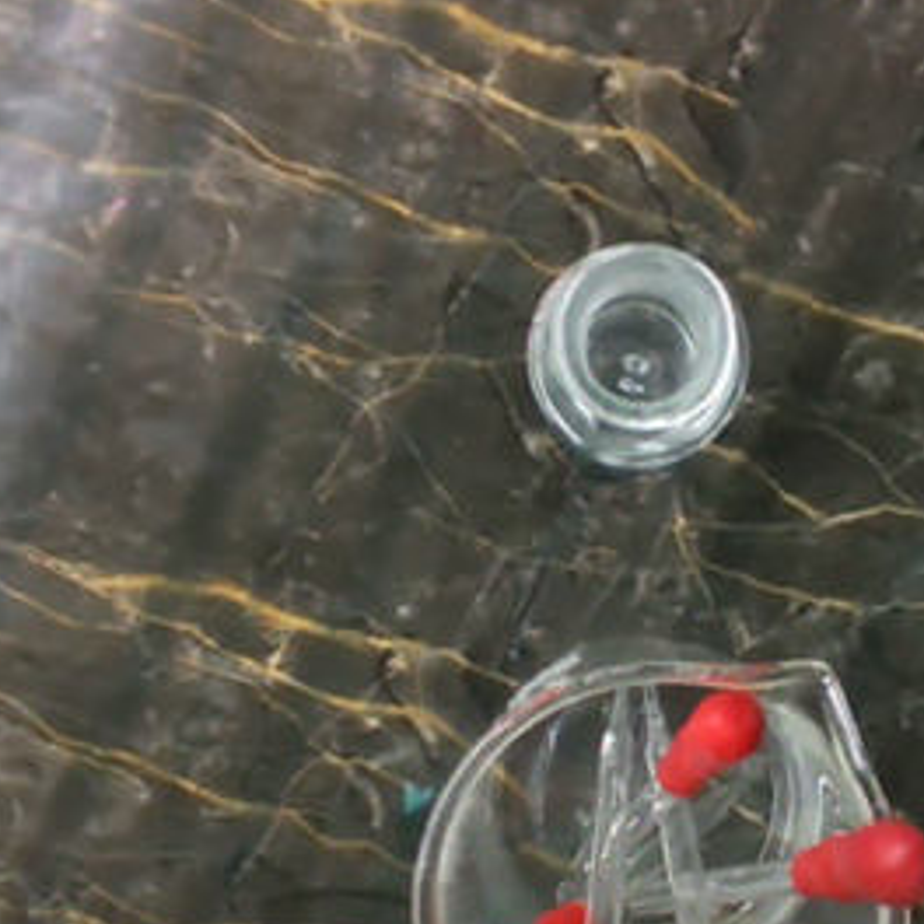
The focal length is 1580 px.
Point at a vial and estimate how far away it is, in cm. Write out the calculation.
Pixel: (638, 348)
Opposite edges: (576, 263), (698, 447)
Apparent size = √((698 − 576)² + (447 − 263)²) = 221 px
Real size ≈ 4.3 cm
Depth = focal length × real size ÷ apparent size = 1580 × 4.3 ÷ 221 = 30.7 cm
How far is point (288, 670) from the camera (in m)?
0.37
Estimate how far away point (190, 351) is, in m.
0.37
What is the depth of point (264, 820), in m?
0.37
